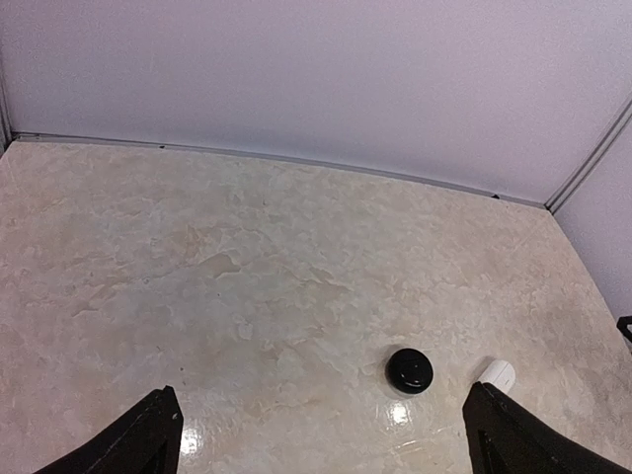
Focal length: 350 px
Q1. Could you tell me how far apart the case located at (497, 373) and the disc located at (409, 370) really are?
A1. about 12.0 centimetres

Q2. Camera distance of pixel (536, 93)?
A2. about 52.1 centimetres

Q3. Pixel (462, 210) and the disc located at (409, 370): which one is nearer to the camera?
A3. the disc located at (409, 370)

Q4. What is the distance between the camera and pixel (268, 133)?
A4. about 51.2 centimetres

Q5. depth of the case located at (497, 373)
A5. about 34.1 centimetres

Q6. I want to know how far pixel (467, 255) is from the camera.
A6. about 50.3 centimetres

